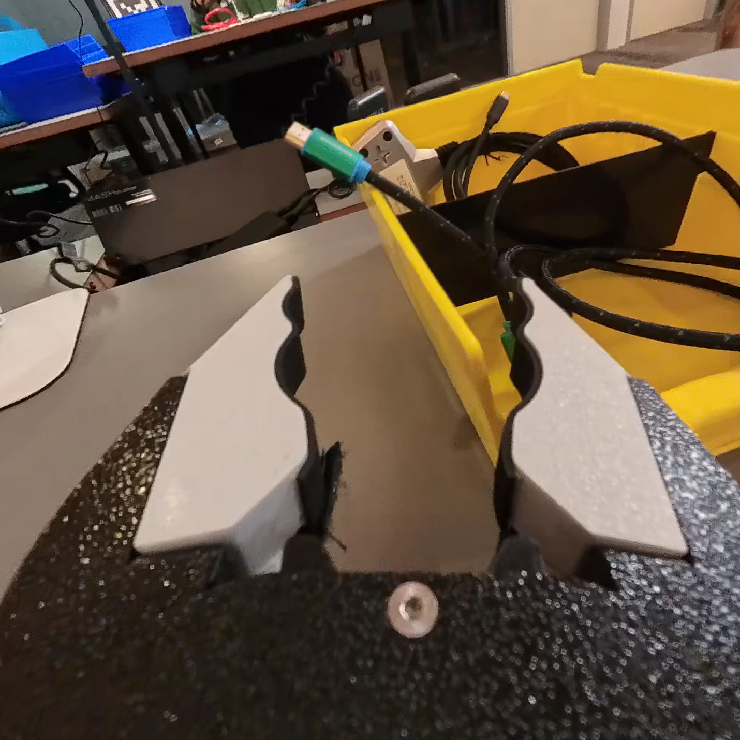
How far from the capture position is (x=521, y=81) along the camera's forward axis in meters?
0.300

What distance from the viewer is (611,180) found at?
0.222 metres

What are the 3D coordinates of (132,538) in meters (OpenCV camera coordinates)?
(-0.034, 0.024, 0.067)

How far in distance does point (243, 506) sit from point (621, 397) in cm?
7.3

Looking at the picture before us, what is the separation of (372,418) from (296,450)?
0.160 meters

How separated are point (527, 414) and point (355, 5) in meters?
1.658

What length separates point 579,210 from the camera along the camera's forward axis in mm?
234

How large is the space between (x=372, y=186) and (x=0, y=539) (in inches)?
10.43

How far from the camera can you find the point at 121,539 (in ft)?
0.221

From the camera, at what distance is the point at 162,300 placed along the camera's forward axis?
39.2 centimetres

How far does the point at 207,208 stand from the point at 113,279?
0.136 metres

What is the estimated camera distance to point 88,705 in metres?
0.050

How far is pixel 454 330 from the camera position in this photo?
0.130 meters

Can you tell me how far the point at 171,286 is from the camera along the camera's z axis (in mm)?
408

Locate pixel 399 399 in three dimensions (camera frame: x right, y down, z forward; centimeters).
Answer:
(1.8, 1.5, 24.0)

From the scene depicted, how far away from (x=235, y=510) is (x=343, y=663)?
1.11 inches

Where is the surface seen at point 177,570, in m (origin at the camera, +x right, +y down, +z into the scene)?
(-0.026, 0.027, 0.063)

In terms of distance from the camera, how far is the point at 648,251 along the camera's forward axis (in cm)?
23.3
